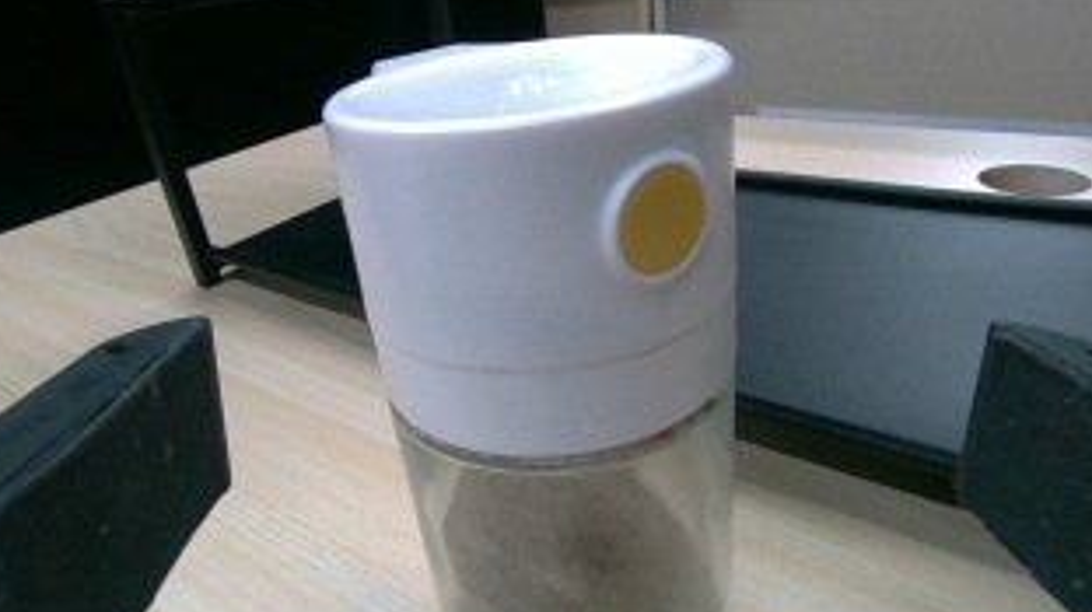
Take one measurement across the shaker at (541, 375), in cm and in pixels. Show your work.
Real size ≈ 5.3 cm
Endpoints: (387, 380), (730, 369)
Size in the image = √((730 - 387)² + (380 - 369)²) = 343 px
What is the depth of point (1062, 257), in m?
0.29
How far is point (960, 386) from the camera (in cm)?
22.8
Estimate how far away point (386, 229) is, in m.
0.10
